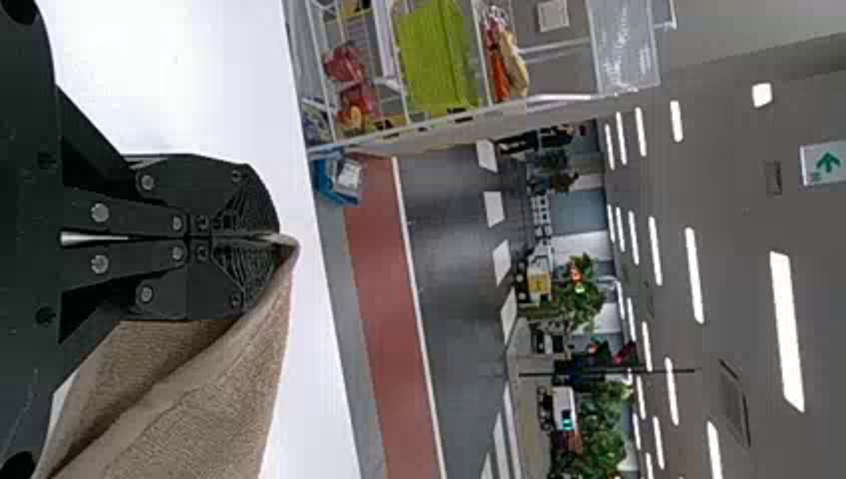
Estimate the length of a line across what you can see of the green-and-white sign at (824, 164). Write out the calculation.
True size ≈ 21.2 cm
Edges: (822, 145), (826, 183)
Apparent size = sqrt((826 - 822)^2 + (183 - 145)^2) = 38 px
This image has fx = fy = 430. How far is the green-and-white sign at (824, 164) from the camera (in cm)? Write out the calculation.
Distance from the camera = focal length * true size / apparent size = 430 * 21.2 / 38 = 239.9 cm
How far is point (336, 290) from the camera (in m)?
2.122
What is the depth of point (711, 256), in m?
5.011
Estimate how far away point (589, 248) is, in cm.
1087.2
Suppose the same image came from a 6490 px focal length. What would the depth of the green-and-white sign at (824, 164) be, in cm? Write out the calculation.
Distance from the camera = focal length * true size / apparent size = 6490 * 21.2 / 38 = 3620.7 cm
